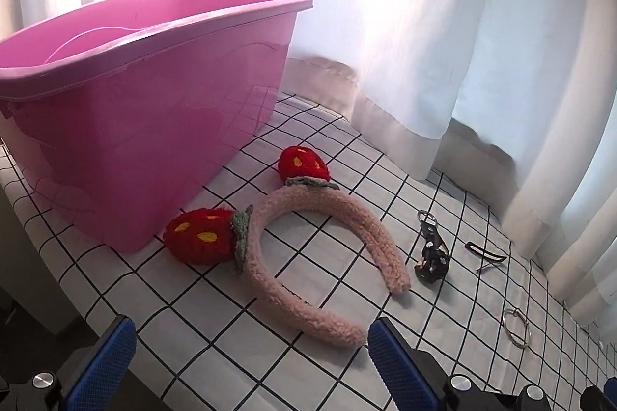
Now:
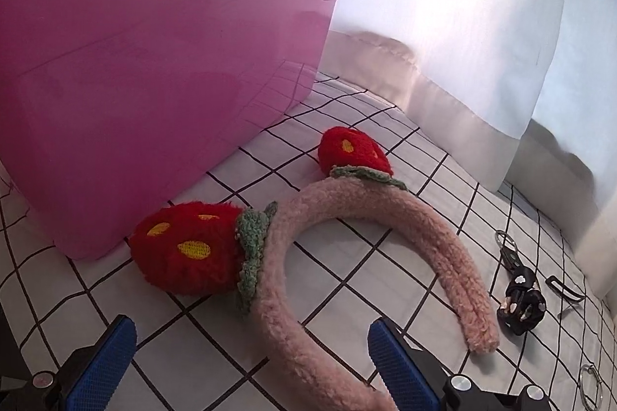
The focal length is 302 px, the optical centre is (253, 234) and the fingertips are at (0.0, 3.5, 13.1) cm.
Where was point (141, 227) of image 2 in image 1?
[170, 226]
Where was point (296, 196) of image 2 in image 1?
[264, 199]
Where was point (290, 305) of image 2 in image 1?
[266, 264]
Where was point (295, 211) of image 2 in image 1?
[264, 210]
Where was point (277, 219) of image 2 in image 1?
[253, 215]
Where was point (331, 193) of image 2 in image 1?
[286, 196]
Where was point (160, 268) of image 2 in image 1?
[189, 249]
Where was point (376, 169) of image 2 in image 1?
[316, 177]
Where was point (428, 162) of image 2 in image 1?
[364, 163]
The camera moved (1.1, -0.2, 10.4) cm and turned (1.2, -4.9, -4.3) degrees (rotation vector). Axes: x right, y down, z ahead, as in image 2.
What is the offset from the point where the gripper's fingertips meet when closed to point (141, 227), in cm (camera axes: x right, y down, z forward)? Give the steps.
Match in image 1: (170, 226)
Lens distortion: small
Without the rotation = (170, 226) rotated by (-1.2, 4.9, 4.3) degrees = (198, 227)
Shift in x = 198 − 141 = 57 px
Pixels from centre = 198 − 253 = -55 px
Depth = (focal length × move right − pixels from centre × move ahead) ÷ shift = (302 × 1.1 − (-55) × 10.4) ÷ 57 = (332.2 − (-572)) ÷ 57 = 904.2 ÷ 57 = 15.9 cm
Right of the camera ≈ -6.2 cm
Down from the camera ≈ -0.4 cm
From the fingertips = (right, down, depth) − fingertips = (-6.2, -0.4, 15.9) − (0.0, 3.5, 13.1) = (-6.2, -3.9, 2.8) cm
Is that point where the fingertips would close? no
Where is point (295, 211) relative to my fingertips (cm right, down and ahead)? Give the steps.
Match in image 1: (264, 210)
Lens distortion: small
Without the rotation = (264, 210) rotated by (-1.2, 4.9, 4.3) degrees = (291, 218)
Shift in y = 218 − 211 = 7 px, too small to triangulate
Estimated depth ≈ 16.0 cm
Right of the camera = (x − centre x) × depth ÷ focal length = (295 − 253) × 16.0 ÷ 302 = 2.2 cm
Down from the camera = (y − centre y) × depth ÷ focal length = (211 − 234) × 16.0 ÷ 302 = -1.2 cm
From the fingertips = (right, down, depth) − fingertips = (2.2, -1.2, 16.0) − (0.0, 3.5, 13.1) = (2.2, -4.7, 2.9) cm
Is that point where the fingertips would close? no
